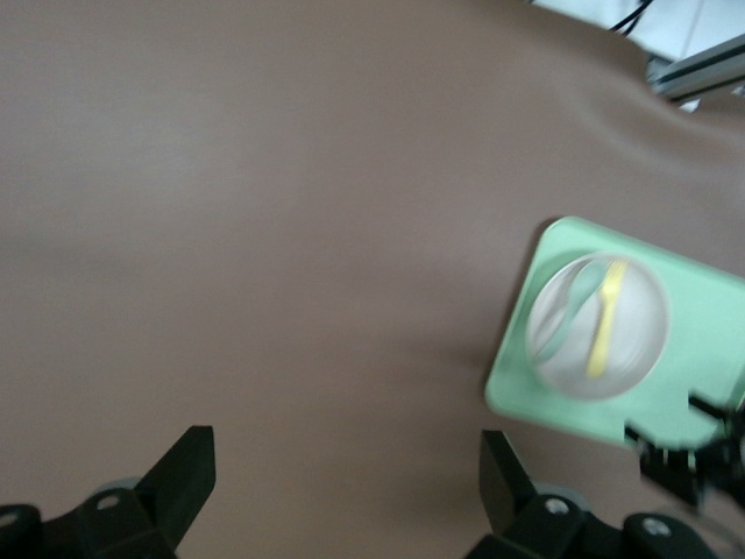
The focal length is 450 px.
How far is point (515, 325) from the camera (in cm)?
58.5
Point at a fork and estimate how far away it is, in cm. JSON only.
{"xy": [609, 291], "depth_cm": 59.2}
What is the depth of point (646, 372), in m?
0.606
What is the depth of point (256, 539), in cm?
57.7
